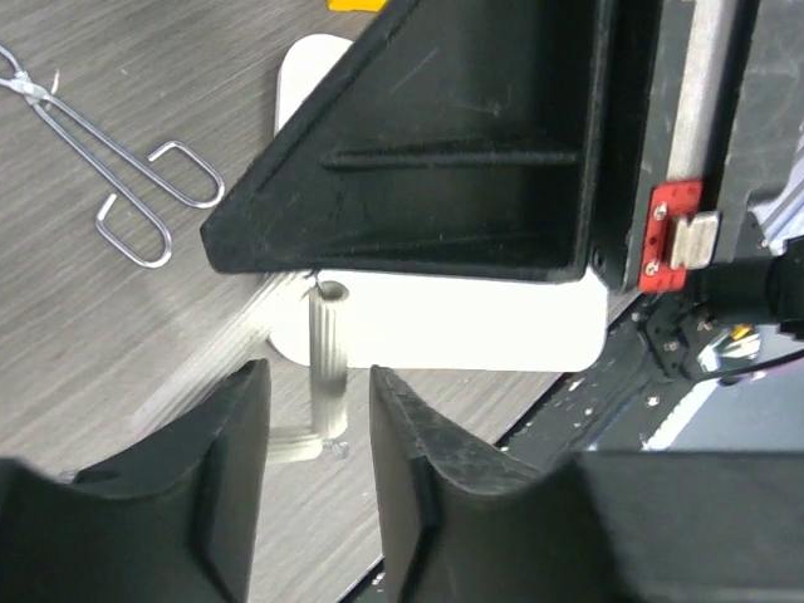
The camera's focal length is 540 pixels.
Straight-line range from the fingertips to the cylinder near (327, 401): 0.014 m.
